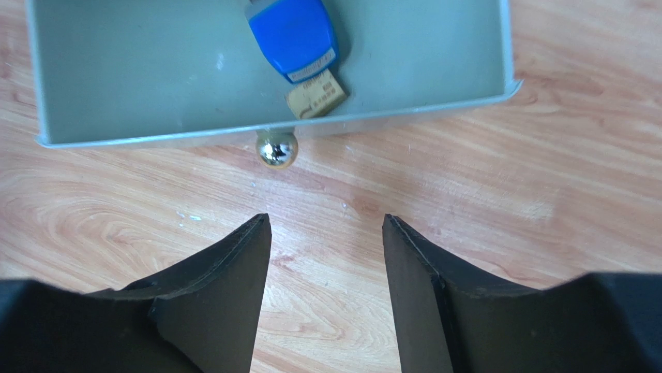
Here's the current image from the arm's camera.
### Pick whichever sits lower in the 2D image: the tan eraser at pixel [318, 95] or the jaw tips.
The jaw tips are lower in the 2D image.

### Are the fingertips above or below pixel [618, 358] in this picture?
The fingertips appear above pixel [618, 358] in the picture.

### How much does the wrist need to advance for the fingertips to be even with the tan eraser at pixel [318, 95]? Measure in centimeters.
Looks like 8.4 cm.

